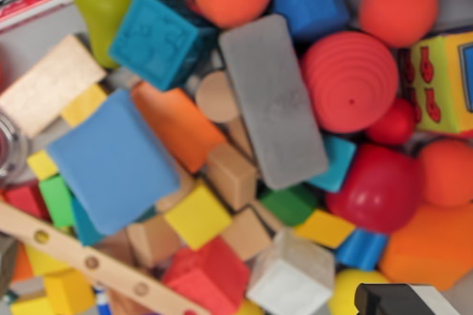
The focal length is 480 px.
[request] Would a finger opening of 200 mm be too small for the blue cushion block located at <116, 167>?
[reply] no
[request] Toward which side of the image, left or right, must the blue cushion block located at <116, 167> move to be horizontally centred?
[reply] right
